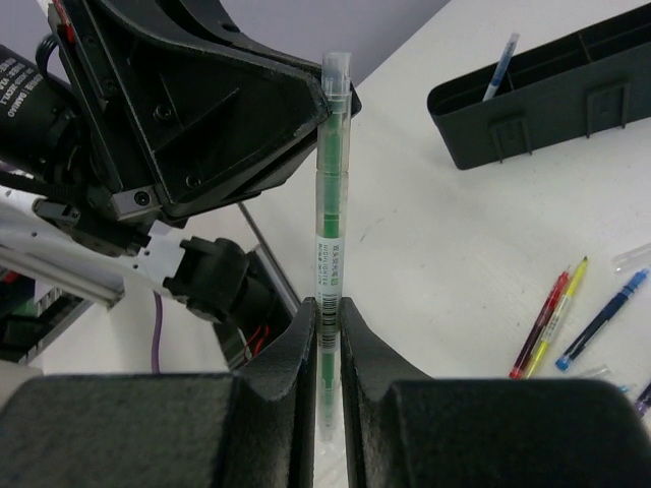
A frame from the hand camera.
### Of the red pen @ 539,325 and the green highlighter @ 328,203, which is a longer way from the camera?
The red pen sits farther back.

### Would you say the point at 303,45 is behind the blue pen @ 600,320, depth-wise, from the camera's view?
yes

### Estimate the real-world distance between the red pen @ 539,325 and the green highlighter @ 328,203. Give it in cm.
Estimated: 32.5 cm.

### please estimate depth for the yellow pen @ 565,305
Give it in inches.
Looks like 14.5 in.

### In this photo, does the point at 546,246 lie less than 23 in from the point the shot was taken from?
yes

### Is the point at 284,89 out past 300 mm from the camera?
no

